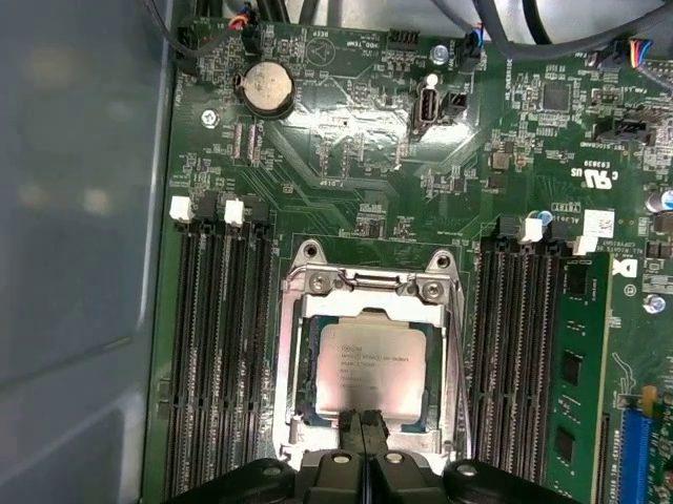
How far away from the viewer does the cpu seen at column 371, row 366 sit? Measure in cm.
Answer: approximately 16.6 centimetres
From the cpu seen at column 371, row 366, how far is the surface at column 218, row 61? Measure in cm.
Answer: approximately 14.2 centimetres
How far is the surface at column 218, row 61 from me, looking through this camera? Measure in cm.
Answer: approximately 17.5 centimetres
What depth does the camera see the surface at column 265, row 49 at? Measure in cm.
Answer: approximately 17.6 centimetres
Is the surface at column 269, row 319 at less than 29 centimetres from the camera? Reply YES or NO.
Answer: YES
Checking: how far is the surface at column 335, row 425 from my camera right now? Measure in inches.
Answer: approximately 6.5 inches
